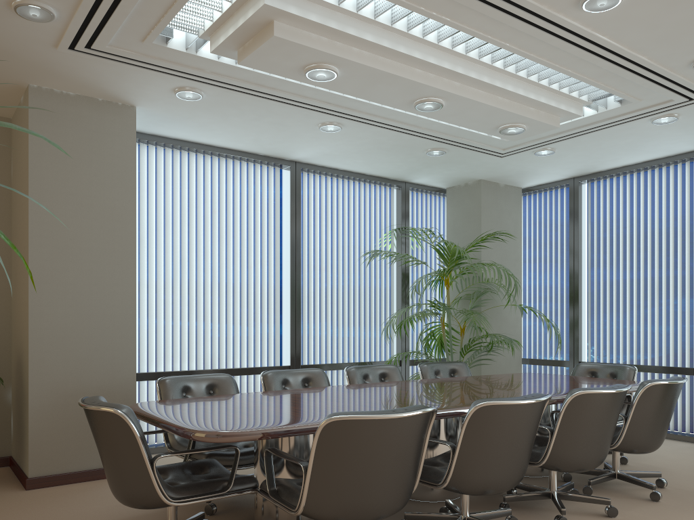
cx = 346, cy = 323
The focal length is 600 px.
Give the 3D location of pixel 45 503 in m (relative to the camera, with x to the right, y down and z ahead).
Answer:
(-2.09, 1.25, 4.13)

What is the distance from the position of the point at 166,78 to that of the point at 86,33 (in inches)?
30.2

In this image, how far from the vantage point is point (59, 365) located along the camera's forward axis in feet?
15.1

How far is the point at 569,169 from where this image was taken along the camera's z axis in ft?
22.8

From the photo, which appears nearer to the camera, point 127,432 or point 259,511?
point 127,432

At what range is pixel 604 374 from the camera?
571 centimetres

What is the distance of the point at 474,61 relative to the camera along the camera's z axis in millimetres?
4089

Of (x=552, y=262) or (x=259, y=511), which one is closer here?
(x=259, y=511)

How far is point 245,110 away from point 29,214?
6.20ft

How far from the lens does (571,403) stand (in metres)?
3.55

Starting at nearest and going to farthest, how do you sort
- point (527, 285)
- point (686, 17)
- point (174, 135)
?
point (686, 17)
point (174, 135)
point (527, 285)

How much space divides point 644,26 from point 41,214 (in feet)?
14.2

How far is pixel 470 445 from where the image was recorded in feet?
10.2

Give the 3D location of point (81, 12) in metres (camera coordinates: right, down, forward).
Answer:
(-1.52, -1.78, 3.42)

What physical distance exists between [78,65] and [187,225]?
204 cm

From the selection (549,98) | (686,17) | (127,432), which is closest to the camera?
(127,432)

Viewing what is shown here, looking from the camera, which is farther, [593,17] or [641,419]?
[641,419]

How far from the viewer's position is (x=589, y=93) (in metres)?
4.68

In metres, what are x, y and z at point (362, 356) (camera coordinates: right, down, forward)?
(0.19, 0.40, 7.31)

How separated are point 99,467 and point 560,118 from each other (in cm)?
470

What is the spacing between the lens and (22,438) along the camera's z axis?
187 inches

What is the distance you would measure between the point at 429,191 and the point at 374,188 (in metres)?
0.84

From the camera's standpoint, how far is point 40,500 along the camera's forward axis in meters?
4.21
